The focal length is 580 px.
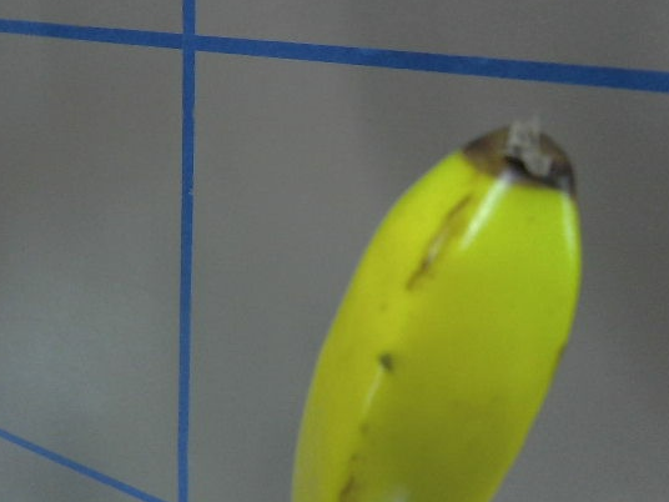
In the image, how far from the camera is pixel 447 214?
9.4 centimetres

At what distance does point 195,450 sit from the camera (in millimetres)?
483

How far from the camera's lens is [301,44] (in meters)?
0.350

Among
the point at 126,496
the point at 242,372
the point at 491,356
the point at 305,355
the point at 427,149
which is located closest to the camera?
the point at 491,356

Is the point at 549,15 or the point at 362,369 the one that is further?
the point at 549,15

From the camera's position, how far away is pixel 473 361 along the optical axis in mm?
93

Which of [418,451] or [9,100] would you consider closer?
[418,451]

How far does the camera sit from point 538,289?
9.2cm

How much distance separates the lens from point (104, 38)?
15.82 inches

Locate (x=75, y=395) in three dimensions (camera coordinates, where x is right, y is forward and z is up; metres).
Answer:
(-0.238, 0.523, -0.132)

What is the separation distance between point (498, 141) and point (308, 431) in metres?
0.066

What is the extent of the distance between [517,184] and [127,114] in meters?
0.379

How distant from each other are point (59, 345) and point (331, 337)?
1.549 feet

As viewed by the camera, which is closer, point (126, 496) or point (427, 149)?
point (427, 149)

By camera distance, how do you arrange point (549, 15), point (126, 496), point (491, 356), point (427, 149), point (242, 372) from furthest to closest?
point (126, 496)
point (242, 372)
point (427, 149)
point (549, 15)
point (491, 356)

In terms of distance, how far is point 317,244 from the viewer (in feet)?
1.263

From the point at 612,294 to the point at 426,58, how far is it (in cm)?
16.7

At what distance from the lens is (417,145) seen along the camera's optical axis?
34.2 cm

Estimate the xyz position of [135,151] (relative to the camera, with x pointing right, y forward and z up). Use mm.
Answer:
(-148, 420, 74)

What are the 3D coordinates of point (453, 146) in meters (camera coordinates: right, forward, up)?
(0.069, 0.334, 0.060)

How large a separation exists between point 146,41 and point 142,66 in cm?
1.7

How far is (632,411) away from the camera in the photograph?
0.341m
